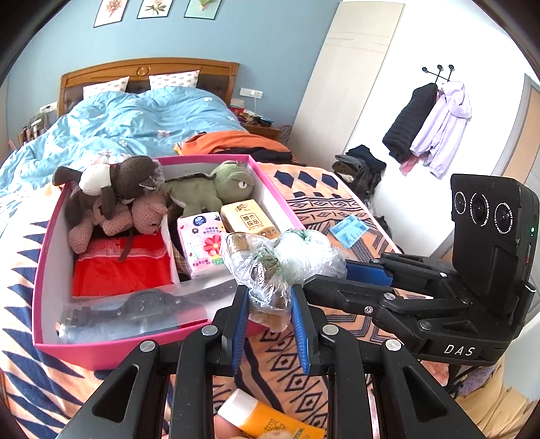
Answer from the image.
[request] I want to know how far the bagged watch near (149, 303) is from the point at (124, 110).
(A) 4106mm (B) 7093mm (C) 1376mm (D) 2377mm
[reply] C
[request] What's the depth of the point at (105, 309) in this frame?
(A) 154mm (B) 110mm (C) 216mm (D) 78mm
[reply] A
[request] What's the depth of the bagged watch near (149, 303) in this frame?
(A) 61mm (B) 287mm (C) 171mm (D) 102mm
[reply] C
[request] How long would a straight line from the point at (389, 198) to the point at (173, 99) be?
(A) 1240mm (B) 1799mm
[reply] B
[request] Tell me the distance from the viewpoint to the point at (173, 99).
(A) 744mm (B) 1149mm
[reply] B
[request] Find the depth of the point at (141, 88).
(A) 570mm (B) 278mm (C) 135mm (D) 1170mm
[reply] D
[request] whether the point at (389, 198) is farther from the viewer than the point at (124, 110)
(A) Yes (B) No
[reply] A
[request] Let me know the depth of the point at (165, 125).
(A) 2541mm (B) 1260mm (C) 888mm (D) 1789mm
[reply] C
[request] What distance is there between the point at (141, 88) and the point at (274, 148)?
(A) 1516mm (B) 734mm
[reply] A
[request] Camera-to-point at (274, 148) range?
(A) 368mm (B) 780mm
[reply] B
